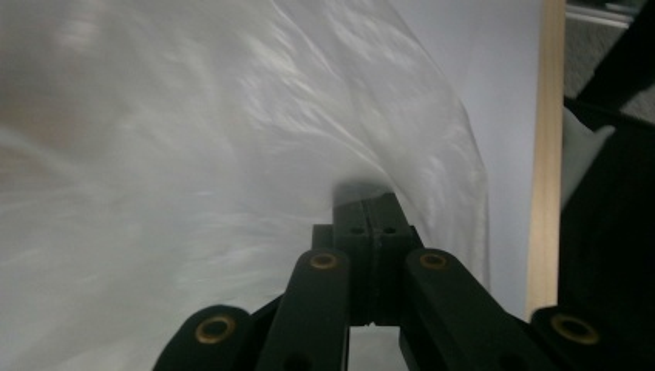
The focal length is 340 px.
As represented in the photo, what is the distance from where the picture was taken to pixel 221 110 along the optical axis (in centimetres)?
16.0

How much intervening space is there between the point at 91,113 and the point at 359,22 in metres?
0.139

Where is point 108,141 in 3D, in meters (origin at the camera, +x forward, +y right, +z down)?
(0.153, -0.100, -0.020)

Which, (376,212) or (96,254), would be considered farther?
(96,254)

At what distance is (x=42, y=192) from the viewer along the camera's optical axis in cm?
14.3

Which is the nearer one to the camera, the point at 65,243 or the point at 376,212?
the point at 376,212

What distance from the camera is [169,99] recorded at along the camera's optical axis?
0.525 ft

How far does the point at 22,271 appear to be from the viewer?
13.3 centimetres

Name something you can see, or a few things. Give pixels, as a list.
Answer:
- film (193,155)

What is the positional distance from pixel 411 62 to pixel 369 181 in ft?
0.236

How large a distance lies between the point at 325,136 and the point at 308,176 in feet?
0.072

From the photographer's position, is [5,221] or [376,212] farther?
[5,221]

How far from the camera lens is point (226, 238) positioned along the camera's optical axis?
14.4cm

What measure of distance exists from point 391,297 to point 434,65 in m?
0.132

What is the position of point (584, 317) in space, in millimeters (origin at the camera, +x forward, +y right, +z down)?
(59, 46, 23)

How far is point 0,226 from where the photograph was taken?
137mm

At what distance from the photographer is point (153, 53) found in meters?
0.166

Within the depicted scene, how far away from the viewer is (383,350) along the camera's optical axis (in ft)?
0.364
